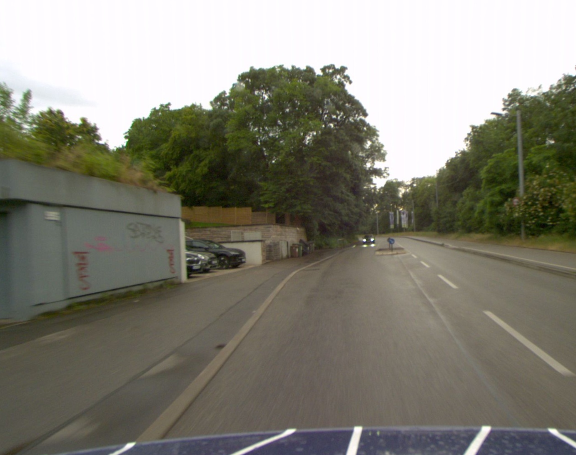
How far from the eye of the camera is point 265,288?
1240 centimetres

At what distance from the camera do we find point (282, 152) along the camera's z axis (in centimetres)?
2990

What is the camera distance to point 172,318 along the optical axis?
855 cm

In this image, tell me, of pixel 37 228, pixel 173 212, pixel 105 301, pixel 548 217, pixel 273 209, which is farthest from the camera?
pixel 273 209

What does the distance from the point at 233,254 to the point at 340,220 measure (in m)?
27.0

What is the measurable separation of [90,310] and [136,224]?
108 inches

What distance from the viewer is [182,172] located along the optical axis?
125 feet

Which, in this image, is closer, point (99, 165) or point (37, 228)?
point (37, 228)

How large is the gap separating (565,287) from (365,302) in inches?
181

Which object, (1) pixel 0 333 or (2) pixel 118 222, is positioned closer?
(1) pixel 0 333

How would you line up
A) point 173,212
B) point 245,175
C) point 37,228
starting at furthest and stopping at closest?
1. point 245,175
2. point 173,212
3. point 37,228

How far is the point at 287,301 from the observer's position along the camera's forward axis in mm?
10022

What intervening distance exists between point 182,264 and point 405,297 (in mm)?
8258

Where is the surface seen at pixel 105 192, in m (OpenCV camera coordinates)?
(-4.32, -0.83, 10.43)

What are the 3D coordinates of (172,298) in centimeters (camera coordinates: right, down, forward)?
(-305, 199, 1127)

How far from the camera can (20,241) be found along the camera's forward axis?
8.37m

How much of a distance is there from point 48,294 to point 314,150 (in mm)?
24514

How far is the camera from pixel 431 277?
35.0 ft

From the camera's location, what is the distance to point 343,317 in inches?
293

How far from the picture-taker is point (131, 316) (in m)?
9.01

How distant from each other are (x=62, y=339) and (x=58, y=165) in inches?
163

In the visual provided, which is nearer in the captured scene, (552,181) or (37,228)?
(37,228)

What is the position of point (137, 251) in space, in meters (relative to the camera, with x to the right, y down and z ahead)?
(-3.99, 0.67, 11.48)
